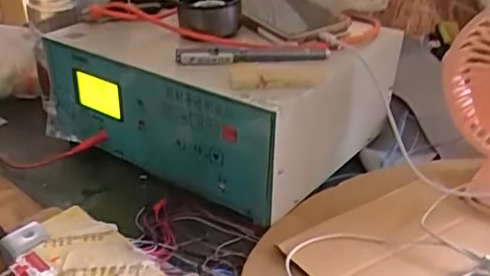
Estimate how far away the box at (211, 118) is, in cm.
62.9
